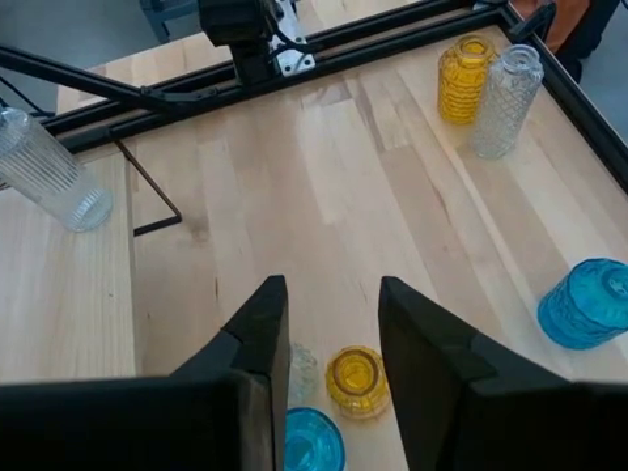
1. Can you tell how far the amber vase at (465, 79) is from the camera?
~20.0in.
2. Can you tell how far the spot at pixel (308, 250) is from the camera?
~20.3in.
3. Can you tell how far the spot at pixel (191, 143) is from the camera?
~24.5in.
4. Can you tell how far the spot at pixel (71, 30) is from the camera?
~83.9in.
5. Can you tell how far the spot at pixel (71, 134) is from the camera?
~25.9in.
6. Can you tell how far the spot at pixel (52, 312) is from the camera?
~14.2in.
